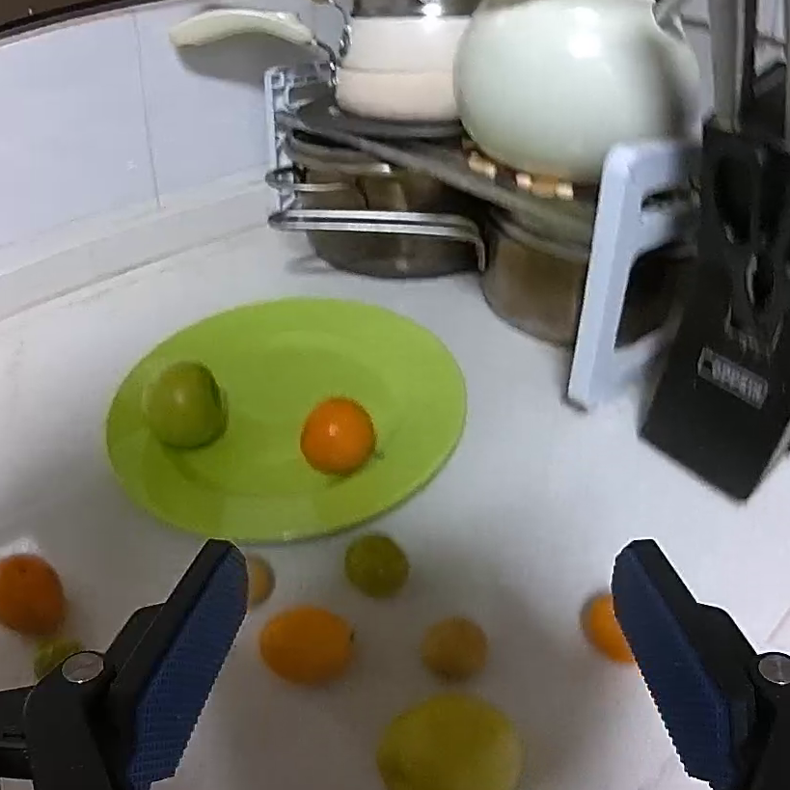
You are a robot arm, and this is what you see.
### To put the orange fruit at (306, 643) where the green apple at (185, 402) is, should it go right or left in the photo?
Left.

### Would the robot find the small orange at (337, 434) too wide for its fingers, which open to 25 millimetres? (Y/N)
Y.

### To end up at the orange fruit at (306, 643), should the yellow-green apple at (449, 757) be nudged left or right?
Left.

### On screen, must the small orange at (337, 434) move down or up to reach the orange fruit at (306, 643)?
Down.

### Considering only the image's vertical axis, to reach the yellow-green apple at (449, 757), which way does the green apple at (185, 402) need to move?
Down.

